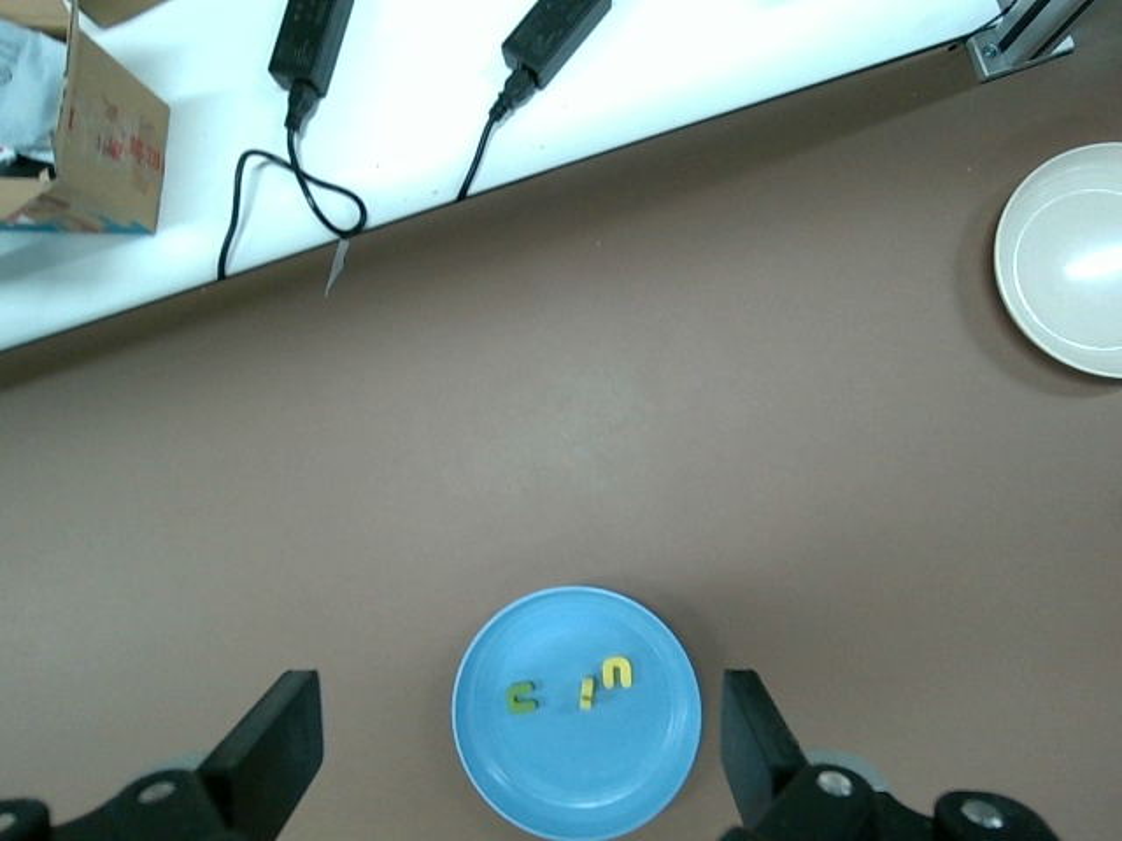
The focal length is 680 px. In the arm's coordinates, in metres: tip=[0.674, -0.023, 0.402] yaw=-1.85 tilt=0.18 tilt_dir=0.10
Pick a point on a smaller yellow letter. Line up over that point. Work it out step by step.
Smaller yellow letter: at (588, 698)
Going straight down, the gripper lands at: (588, 538)
Error right in the image ≈ -0.003 m
Error up in the image ≈ -0.128 m
Image right, in the arm's axes = (cos(yaw), sin(yaw)) = (cos(-1.85), sin(-1.85)) = (-0.276, -0.961)
Image up, in the arm's axes = (-sin(yaw), cos(yaw)) = (0.961, -0.276)
Move = error right × image right + error up × image up = -0.003 × (-0.276, -0.961) + (-0.128) × (0.961, -0.276) = (-0.122, 0.038) m
Target = tip + move = (0.674, -0.023) + (-0.122, 0.038) = (0.552, 0.015) m
Distance to move = √((-0.122)² + 0.038²) = 0.128 m
Lined up before moving (within 0.02 m)? 0.128 ≥ 0.02, so no
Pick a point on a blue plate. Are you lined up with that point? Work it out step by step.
Blue plate: at (579, 780)
Going straight down, the gripper lands at: (588, 538)
Error right in the image ≈ -0.012 m
Error up in the image ≈ -0.194 m
Image right, in the arm's axes = (cos(yaw), sin(yaw)) = (cos(-1.85), sin(-1.85)) = (-0.276, -0.961)
Image up, in the arm's axes = (-sin(yaw), cos(yaw)) = (0.961, -0.276)
Move = error right × image right + error up × image up = -0.012 × (-0.276, -0.961) + (-0.194) × (0.961, -0.276) = (-0.183, 0.065) m
Target = tip + move = (0.674, -0.023) + (-0.183, 0.065) = (0.491, 0.042) m
Distance to move = √((-0.183)² + 0.065²) = 0.194 m
Lined up (within 0.02 m)? 0.194 ≥ 0.02, so no
